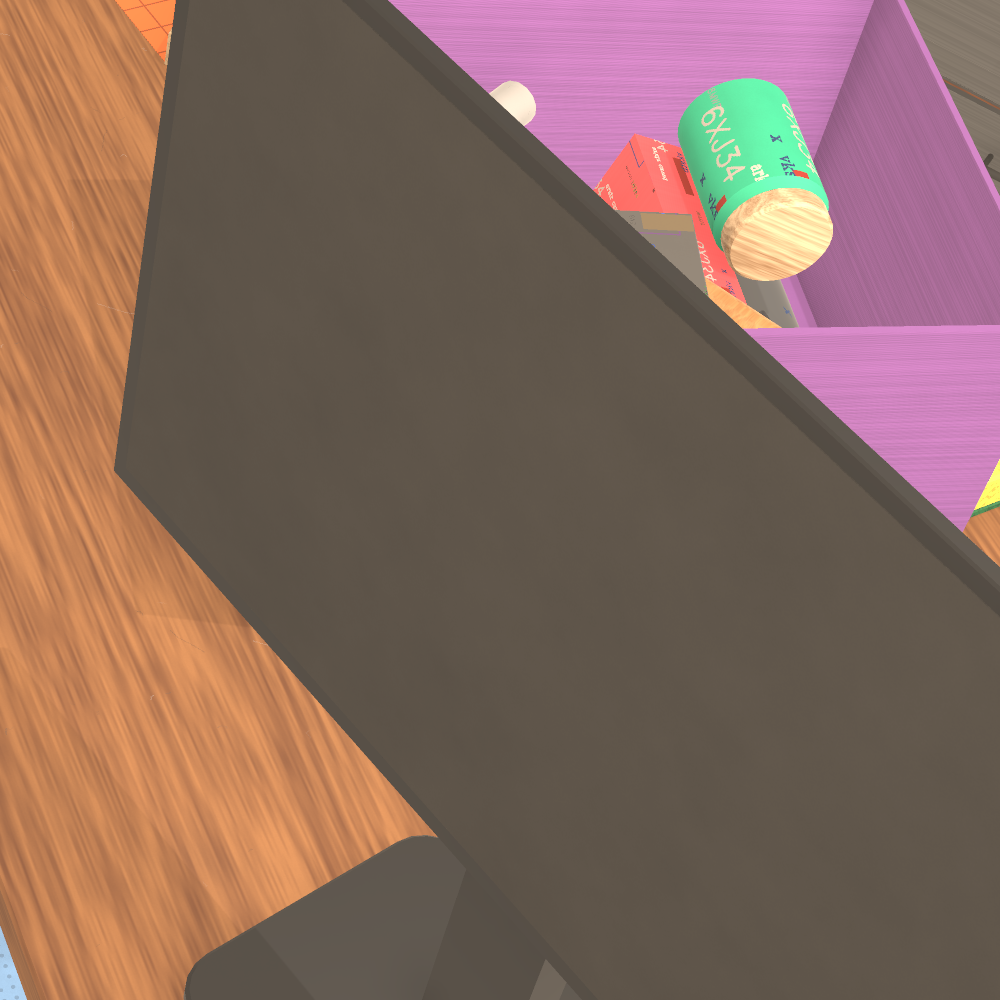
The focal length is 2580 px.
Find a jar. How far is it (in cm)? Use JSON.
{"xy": [755, 179], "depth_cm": 142.6}
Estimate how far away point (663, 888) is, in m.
1.01
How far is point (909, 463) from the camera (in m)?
1.40
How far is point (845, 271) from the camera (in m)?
1.59
